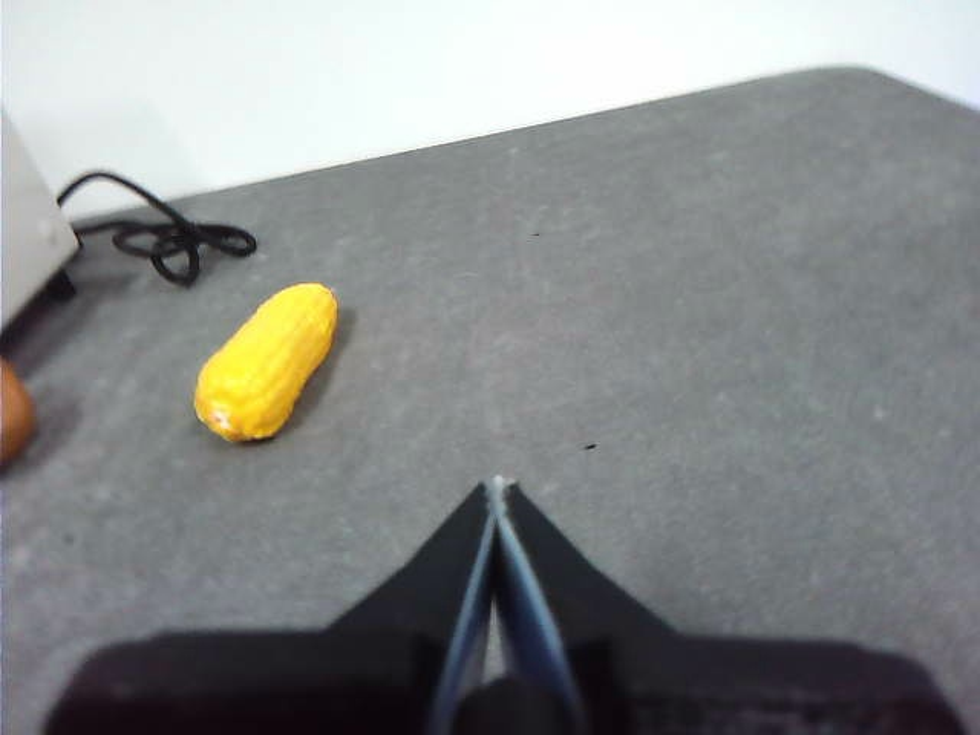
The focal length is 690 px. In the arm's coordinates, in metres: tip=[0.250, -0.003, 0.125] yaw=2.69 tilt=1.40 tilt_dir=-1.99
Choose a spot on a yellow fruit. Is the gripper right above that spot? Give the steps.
Yellow fruit: pixel (267, 362)
Going straight down, the gripper lands: below the image
Offset right in the image ≈ -0.135 m
Offset up in the image ≈ 0.205 m
Image right, in the arm's axes = (cos(yaw), sin(yaw)) = (cos(2.69), sin(2.69)) = (-0.900, 0.436)
Image up, in the arm's axes = (-sin(yaw), cos(yaw)) = (-0.436, -0.900)
Move = offset right * image right + offset up * image up = -0.135 * (-0.900, 0.436) + 0.205 * (-0.436, -0.900) = (0.032, -0.243) m
Target = tip + move = (0.250, -0.003) + (0.032, -0.243) = (0.282, -0.246) m
Distance to move = sqrt(0.032^2 + (-0.243)^2) = 0.245 m
Lined up (within 0.02 m)? 0.245 >= 0.02, so no
